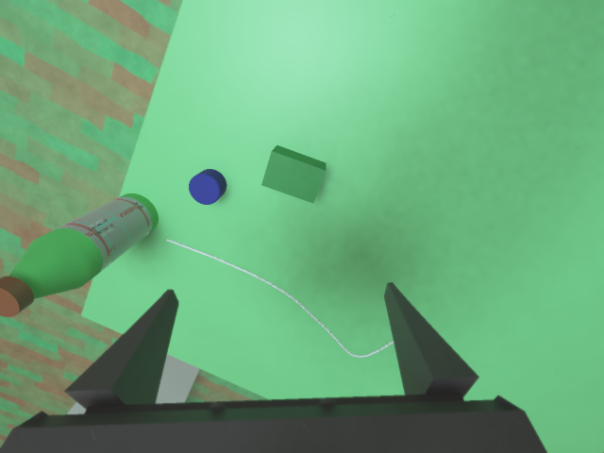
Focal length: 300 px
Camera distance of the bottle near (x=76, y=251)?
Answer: Approximately 271 mm.
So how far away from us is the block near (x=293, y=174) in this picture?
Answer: Approximately 319 mm.
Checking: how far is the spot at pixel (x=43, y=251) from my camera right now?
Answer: Approximately 257 mm.
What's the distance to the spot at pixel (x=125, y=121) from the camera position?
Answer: Approximately 1025 mm.
